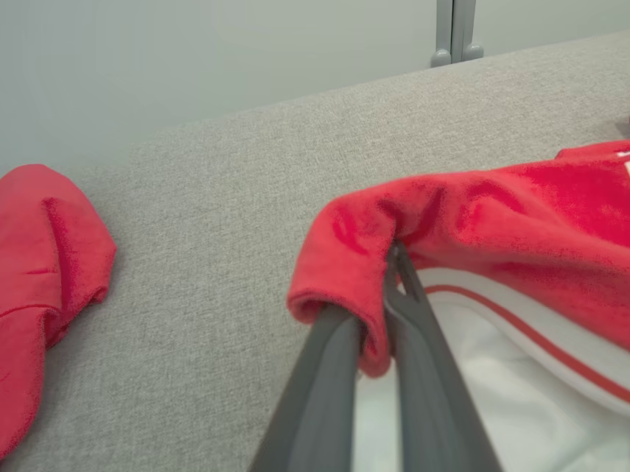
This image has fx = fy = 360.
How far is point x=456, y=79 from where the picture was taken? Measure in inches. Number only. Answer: 12.0
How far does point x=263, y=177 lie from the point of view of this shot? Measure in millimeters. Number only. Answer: 246
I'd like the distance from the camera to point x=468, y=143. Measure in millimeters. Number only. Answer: 225
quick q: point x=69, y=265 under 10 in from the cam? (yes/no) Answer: Yes
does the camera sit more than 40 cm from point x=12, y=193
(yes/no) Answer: No
